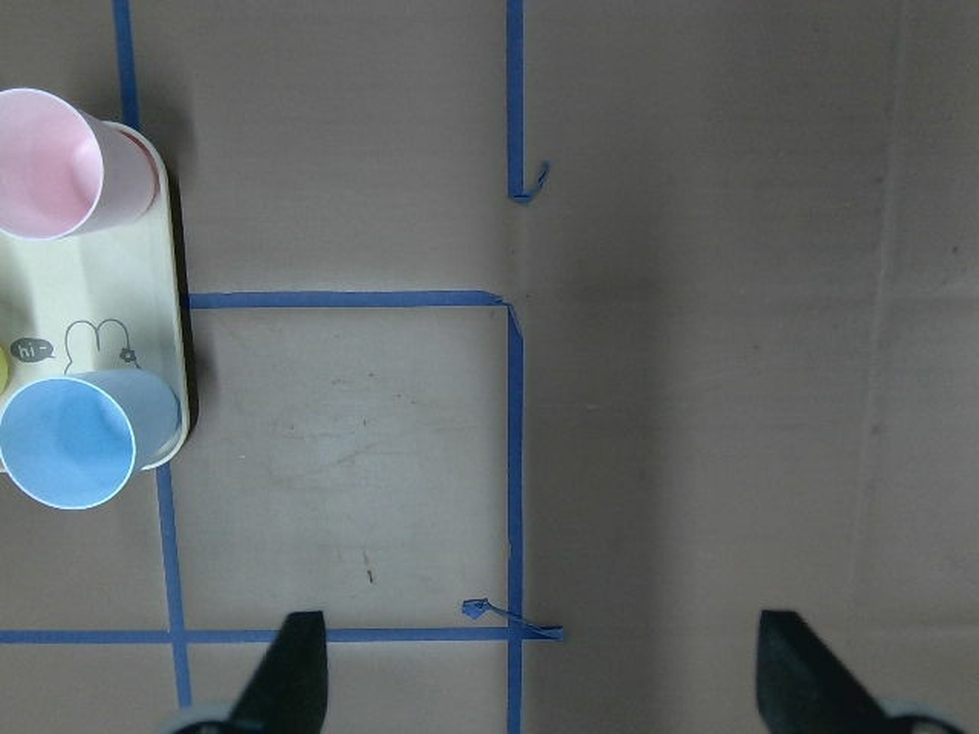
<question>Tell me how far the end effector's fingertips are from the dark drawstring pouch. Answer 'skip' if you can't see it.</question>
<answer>skip</answer>
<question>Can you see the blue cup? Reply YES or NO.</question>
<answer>YES</answer>
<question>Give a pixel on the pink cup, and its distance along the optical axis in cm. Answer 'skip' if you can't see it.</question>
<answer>(52,161), 43.5 centimetres</answer>
